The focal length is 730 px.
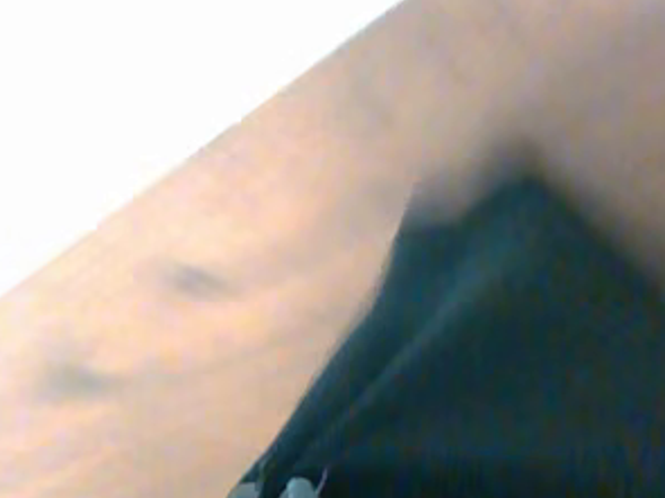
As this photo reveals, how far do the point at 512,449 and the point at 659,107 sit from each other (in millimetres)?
134

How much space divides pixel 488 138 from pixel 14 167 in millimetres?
212

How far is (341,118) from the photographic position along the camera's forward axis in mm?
331

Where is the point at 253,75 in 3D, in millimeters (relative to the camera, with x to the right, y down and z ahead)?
(-38, -82, 348)

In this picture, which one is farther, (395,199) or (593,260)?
(395,199)

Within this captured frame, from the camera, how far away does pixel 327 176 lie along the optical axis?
1.061ft

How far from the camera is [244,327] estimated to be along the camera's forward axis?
0.31m

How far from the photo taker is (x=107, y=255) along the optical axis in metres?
0.36

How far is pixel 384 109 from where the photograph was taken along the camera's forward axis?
324 millimetres

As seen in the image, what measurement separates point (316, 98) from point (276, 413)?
14.6 centimetres

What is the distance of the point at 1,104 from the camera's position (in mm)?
301

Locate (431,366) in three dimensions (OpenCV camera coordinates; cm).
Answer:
(3.4, 4.1, 25.9)

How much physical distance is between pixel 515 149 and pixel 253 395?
0.469ft

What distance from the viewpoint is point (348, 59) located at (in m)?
0.34

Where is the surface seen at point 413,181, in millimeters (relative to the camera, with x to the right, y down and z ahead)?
(32, -27, 305)

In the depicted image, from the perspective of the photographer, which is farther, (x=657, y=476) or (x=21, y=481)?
(x=21, y=481)

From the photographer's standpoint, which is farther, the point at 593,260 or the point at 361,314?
the point at 361,314

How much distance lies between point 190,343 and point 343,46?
155mm

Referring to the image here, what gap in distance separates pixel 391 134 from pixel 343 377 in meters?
0.11

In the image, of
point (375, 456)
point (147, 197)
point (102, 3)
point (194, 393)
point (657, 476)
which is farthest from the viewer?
point (147, 197)

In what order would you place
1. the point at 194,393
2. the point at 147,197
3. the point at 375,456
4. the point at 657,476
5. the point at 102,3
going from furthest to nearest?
1. the point at 147,197
2. the point at 194,393
3. the point at 102,3
4. the point at 375,456
5. the point at 657,476

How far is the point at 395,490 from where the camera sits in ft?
0.82

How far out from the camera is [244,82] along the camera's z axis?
1.145 feet
